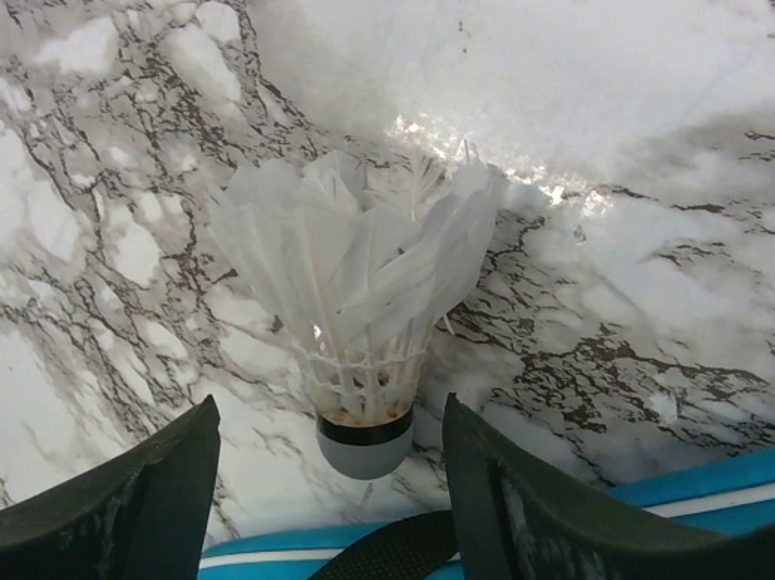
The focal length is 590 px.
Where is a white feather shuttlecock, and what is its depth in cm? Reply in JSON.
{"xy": [357, 293], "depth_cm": 11.5}
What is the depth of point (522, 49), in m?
0.139
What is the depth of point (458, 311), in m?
0.157
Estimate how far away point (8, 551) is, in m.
0.060
